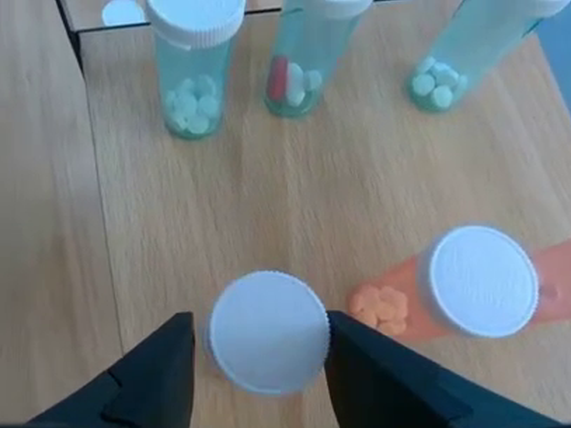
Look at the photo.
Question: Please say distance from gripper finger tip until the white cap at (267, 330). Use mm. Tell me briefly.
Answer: Straight-line range from the fingertips to the white cap at (267, 330): 11 mm.

